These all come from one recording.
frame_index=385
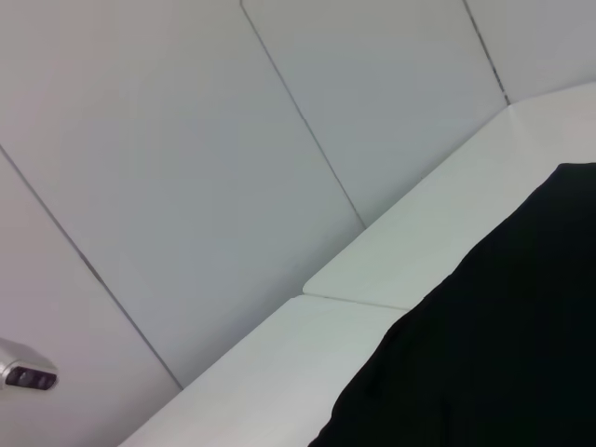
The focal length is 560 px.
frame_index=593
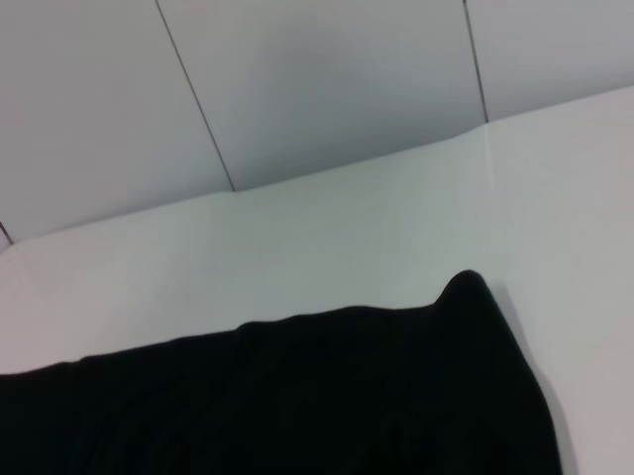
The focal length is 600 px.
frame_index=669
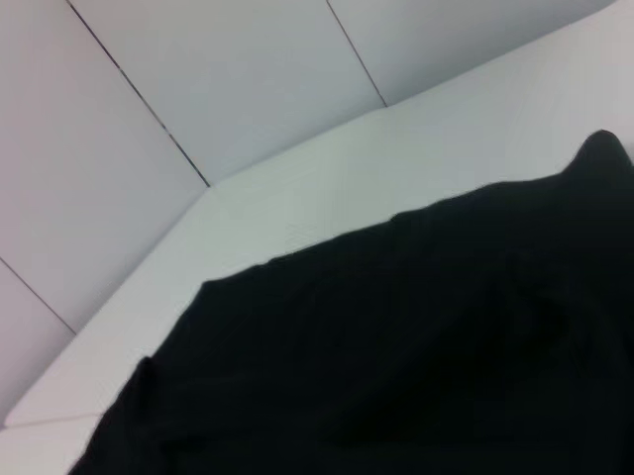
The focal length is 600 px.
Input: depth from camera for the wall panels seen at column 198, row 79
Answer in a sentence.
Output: That's 1024 mm.
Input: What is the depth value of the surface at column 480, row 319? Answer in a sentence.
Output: That's 416 mm.
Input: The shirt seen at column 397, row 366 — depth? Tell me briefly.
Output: About 427 mm.
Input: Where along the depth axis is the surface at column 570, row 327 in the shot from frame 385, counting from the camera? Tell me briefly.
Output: Roughly 471 mm.
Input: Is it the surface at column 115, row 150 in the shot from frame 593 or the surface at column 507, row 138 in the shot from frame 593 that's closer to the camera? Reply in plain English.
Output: Should be the surface at column 507, row 138 in the shot from frame 593.
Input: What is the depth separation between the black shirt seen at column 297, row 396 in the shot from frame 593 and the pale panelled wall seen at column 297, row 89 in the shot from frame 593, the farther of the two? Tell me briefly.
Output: Around 375 mm, I think.
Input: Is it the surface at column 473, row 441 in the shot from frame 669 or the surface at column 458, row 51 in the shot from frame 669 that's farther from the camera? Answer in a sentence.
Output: The farther one is the surface at column 458, row 51 in the shot from frame 669.
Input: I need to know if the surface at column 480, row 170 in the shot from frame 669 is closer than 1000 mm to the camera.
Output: yes
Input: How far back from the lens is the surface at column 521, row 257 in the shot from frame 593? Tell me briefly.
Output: 516 mm.
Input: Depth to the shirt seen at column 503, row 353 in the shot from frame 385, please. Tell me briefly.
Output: Estimated at 484 mm.
